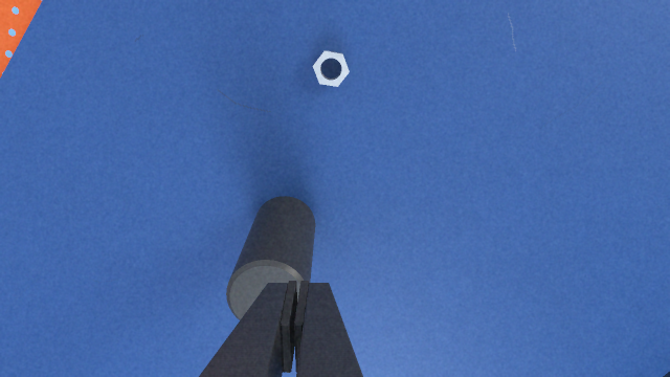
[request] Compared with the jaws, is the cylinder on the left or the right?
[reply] left
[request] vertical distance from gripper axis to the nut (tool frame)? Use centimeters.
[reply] 4.4 up
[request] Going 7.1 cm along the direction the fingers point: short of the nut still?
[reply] yes
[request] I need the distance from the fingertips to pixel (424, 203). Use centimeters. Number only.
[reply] 11.0
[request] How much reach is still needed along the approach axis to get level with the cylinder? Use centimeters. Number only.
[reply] 4.1
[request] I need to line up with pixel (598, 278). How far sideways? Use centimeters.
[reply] 13.4 right
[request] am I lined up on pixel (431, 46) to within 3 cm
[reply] no
